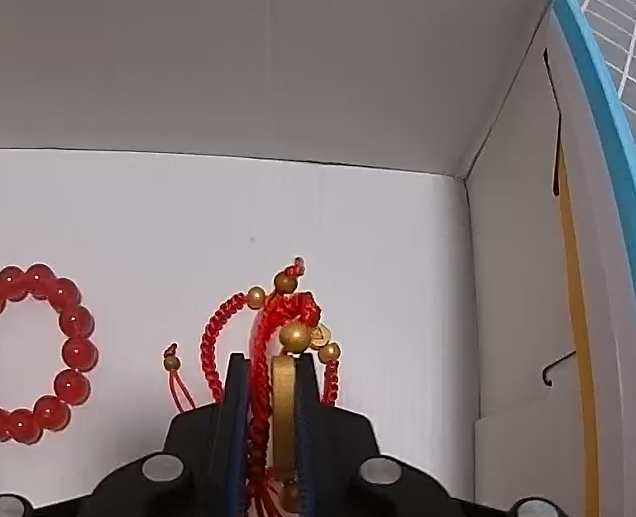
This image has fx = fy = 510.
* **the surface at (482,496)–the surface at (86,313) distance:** 17.1 cm
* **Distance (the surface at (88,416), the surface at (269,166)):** 13.7 cm
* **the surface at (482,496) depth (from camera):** 17.1 cm
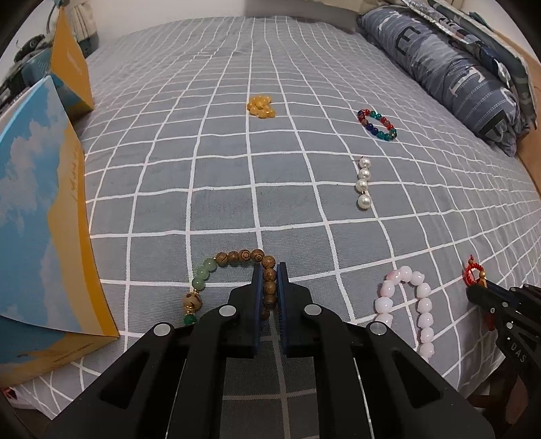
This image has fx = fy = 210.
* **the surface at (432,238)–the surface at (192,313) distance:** 20.9 cm
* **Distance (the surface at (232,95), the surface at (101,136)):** 19.0 cm
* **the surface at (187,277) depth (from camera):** 12.5 cm
